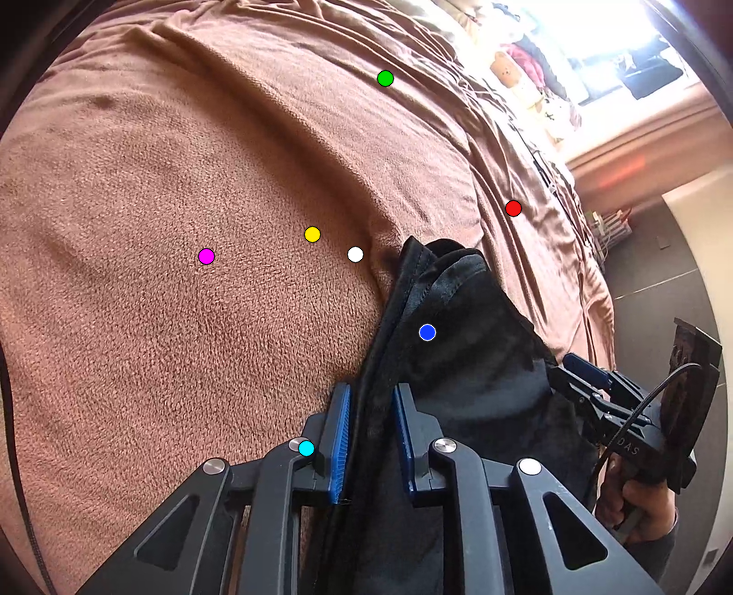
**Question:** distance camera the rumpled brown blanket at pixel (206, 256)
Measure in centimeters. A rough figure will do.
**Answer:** 9 centimetres

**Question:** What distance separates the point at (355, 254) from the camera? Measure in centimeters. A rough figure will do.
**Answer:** 13 centimetres

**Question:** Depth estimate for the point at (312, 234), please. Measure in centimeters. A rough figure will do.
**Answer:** 12 centimetres

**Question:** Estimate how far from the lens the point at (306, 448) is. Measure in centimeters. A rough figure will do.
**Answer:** 7 centimetres

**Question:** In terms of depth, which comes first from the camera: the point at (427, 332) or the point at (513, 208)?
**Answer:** The point at (427, 332)

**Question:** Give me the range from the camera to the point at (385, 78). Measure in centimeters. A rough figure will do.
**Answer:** 23 centimetres

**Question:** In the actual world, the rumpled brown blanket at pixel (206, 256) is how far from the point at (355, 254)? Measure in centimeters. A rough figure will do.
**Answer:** 7 centimetres

